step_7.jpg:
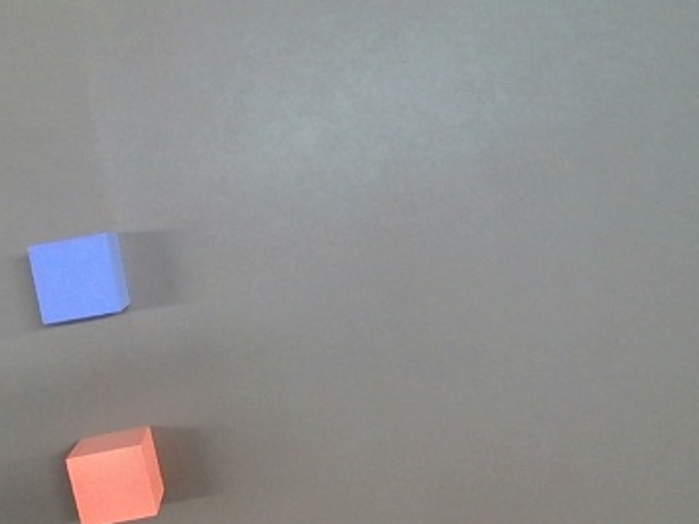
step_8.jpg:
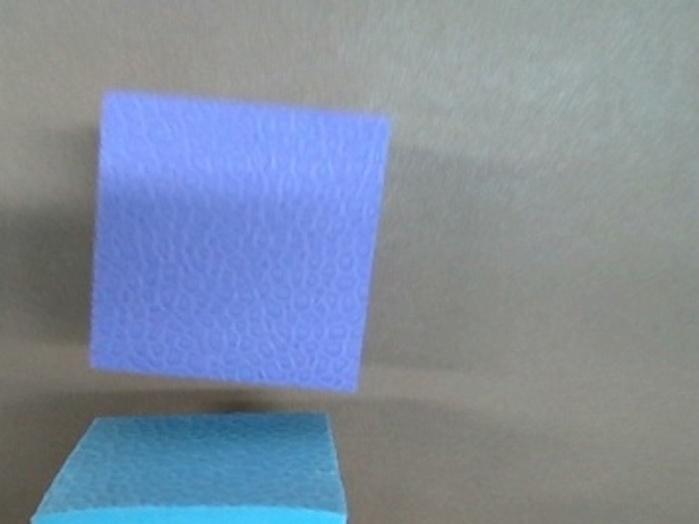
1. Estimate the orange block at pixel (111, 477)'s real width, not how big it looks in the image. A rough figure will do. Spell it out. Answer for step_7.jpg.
seventy-two millimetres
